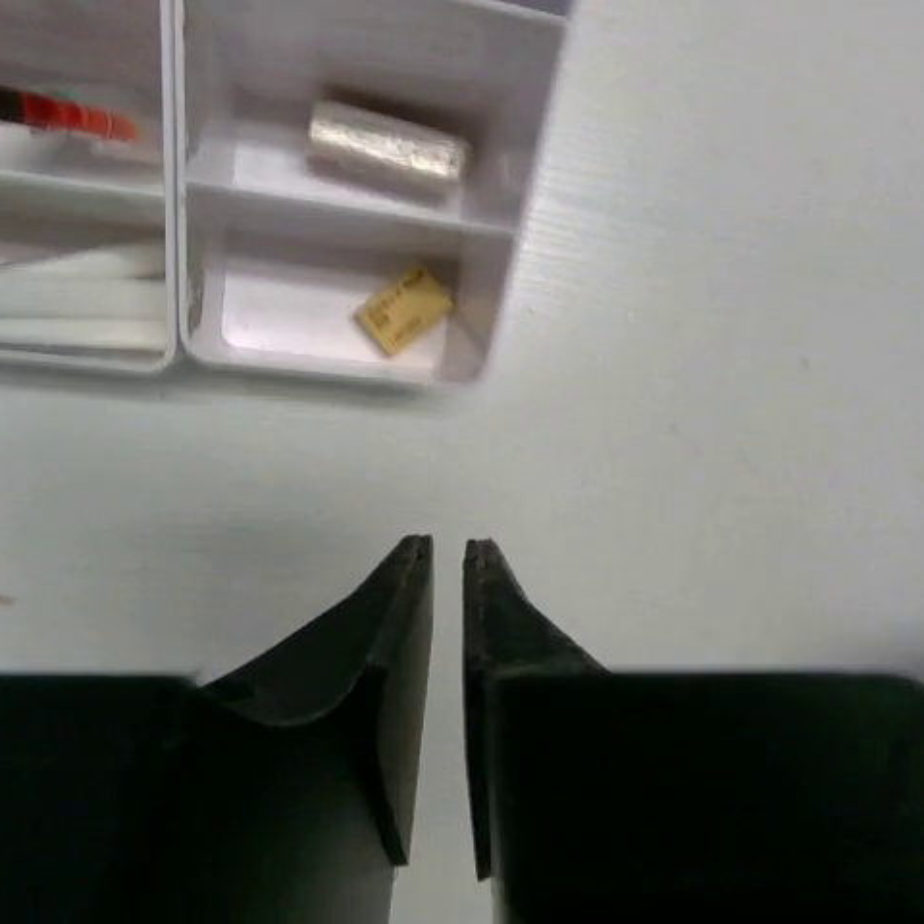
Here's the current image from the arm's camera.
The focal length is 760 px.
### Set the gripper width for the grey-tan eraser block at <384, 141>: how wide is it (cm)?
approximately 1.9 centimeters

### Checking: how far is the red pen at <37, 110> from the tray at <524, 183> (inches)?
approximately 5.7 inches

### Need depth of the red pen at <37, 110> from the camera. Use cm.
approximately 22.0 centimeters

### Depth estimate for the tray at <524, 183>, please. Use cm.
approximately 21.8 centimeters

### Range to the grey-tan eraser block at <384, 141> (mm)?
approximately 262 millimeters

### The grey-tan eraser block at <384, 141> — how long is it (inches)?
approximately 2.2 inches

